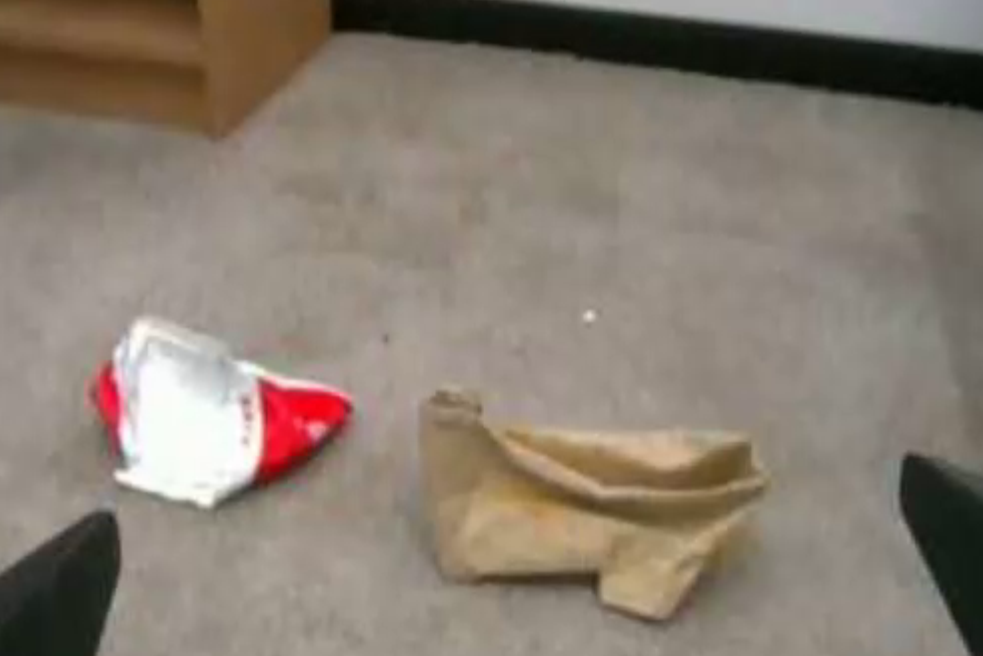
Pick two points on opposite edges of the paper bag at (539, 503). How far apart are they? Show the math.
True size ≈ 17.0 cm
Edge pixels: (421, 486), (739, 533)
Size in pixels = √((739 − 421)² + (533 − 486)²) = 321 px
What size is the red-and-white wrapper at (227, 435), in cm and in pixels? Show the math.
True size ≈ 13.5 cm
Edge pixels: (97, 382), (300, 465)
Size in pixels = √((300 − 97)² + (465 − 382)²) = 219 px
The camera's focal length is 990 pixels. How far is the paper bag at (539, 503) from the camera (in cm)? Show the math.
Depth = focal length × true size ÷ size in pixels = 990 × 17.0 ÷ 321 = 52.4 cm
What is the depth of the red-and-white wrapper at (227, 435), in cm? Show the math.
Depth = focal length × true size ÷ size in pixels = 990 × 13.5 ÷ 219 = 61.0 cm
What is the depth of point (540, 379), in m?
0.687
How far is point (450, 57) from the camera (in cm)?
118.8
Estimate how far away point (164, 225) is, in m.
0.850
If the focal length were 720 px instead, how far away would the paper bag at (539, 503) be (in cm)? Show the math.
Depth = focal length × true size ÷ size in pixels = 720 × 17.0 ÷ 321 = 38.1 cm
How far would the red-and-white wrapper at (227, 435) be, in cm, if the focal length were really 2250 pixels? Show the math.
Depth = focal length × true size ÷ size in pixels = 2250 × 13.5 ÷ 219 = 138.7 cm
